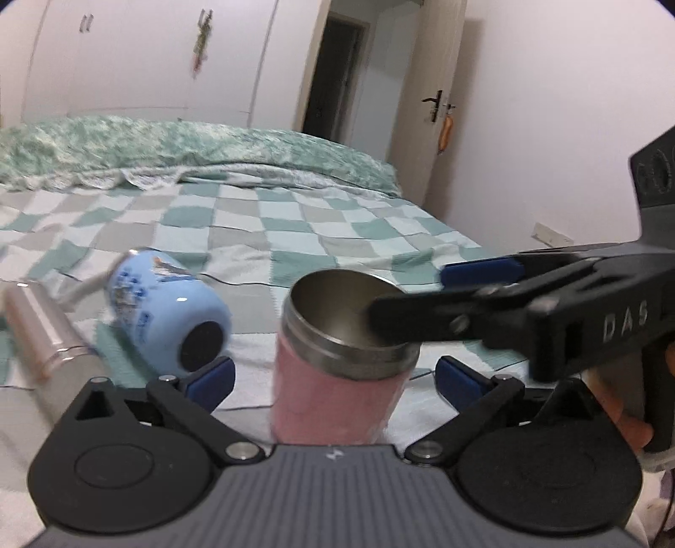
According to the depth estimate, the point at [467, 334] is 3.6 inches from the camera.
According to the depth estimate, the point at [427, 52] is 63.9 inches from the camera.
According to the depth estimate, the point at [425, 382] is 10.8 inches from the camera.
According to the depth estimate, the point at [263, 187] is 32.2 inches from the camera.
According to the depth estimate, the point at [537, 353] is 2.6 inches from the camera.
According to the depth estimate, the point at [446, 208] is 78.9 inches from the camera.
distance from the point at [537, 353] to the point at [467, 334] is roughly 1.1 inches
